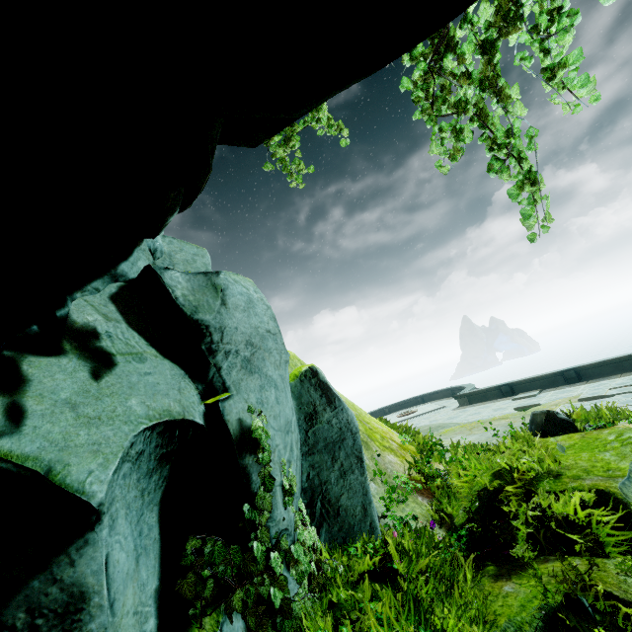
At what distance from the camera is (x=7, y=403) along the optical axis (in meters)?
2.24

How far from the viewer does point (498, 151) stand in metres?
3.62

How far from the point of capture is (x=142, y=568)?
263 cm

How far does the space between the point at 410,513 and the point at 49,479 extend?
5.14m

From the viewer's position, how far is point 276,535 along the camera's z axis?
127 inches

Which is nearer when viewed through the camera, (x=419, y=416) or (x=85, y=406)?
(x=85, y=406)

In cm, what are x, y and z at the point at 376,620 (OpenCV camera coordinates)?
(55, 278, 288)

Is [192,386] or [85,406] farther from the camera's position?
[192,386]

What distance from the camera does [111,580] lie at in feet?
7.34

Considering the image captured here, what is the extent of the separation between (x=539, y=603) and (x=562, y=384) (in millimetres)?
20155

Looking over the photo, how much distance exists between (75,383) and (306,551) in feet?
9.89

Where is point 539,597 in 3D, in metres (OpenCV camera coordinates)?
(2.12, 2.67, 2.99)

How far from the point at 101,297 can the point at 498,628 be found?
17.0 ft

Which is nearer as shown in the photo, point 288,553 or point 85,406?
point 85,406

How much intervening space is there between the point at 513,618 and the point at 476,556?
1229 mm

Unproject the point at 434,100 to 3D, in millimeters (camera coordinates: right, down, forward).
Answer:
(1493, -2730, 3998)

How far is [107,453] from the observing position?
2.45m

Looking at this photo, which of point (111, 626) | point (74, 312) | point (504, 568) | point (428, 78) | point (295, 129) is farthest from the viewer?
point (295, 129)

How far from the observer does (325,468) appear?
466cm

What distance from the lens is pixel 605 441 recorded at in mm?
4594

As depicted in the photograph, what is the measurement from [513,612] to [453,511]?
218 cm

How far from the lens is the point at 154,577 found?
271 cm

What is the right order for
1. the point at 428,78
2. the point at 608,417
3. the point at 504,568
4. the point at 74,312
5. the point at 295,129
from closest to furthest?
the point at 74,312 → the point at 504,568 → the point at 428,78 → the point at 295,129 → the point at 608,417
